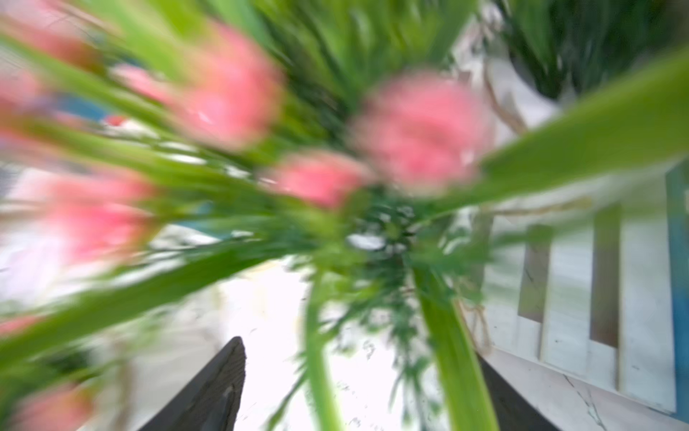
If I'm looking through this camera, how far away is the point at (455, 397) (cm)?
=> approximately 8.1 cm
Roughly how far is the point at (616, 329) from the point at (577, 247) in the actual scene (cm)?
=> approximately 4.1 cm
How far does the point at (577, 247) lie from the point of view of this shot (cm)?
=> approximately 14.0 cm
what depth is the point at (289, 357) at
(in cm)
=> approximately 17.8 cm
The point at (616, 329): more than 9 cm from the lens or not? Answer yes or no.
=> yes
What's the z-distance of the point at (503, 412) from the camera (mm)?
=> approximately 61 mm
